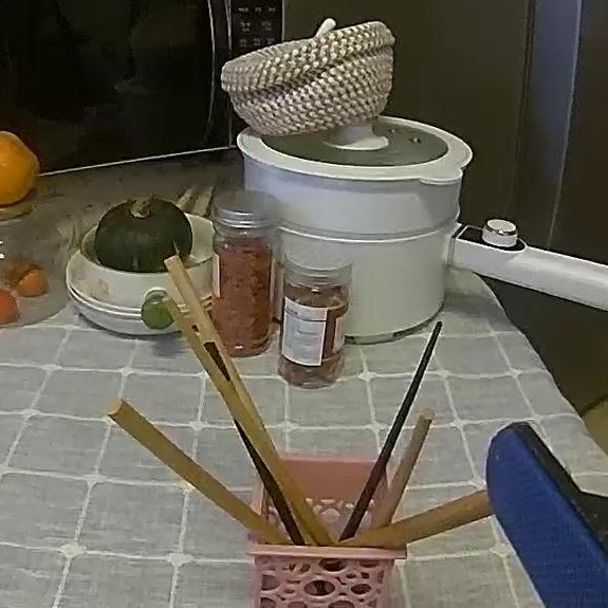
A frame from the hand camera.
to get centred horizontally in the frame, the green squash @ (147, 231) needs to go right.
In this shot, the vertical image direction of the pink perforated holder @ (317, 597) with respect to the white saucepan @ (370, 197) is down.
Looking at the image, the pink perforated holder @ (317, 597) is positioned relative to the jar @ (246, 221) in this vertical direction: down.
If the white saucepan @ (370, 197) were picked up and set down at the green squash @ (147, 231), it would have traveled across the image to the left.
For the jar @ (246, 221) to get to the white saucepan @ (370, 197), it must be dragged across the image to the right.
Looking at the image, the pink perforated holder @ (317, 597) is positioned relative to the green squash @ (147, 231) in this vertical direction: down.
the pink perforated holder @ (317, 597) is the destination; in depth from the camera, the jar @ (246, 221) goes closer
